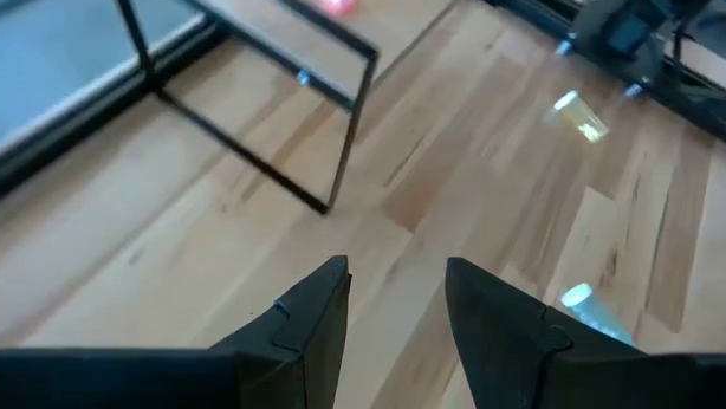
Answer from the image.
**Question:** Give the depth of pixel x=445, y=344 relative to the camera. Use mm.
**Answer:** approx. 306 millimetres

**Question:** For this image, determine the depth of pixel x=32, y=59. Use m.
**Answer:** approx. 0.339 metres

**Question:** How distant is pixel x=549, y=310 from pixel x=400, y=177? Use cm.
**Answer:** approx. 30.0 centimetres

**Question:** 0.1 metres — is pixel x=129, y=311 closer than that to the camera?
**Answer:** no

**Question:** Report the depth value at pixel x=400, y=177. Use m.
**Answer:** approx. 0.370 metres

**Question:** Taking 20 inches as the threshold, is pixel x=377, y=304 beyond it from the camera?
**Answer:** no

